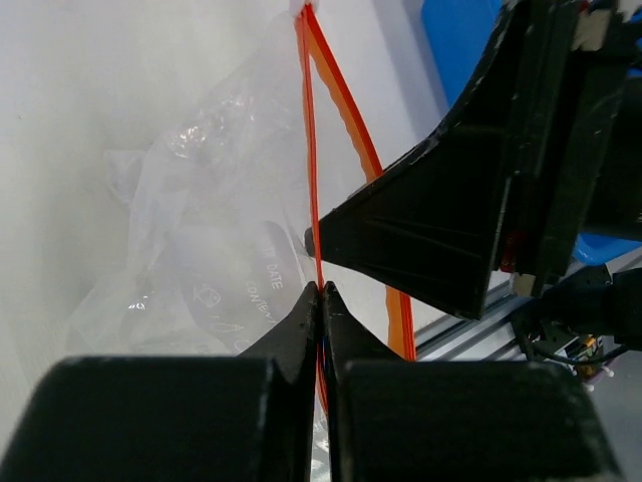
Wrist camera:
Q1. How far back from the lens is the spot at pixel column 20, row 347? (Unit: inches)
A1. 11.6

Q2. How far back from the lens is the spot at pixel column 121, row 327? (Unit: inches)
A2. 12.8

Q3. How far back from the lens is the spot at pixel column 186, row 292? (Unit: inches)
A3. 13.9

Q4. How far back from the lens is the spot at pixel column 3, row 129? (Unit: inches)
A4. 12.3

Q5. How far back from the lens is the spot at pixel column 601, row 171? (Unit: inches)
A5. 4.9

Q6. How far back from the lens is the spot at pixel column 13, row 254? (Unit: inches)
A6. 11.9

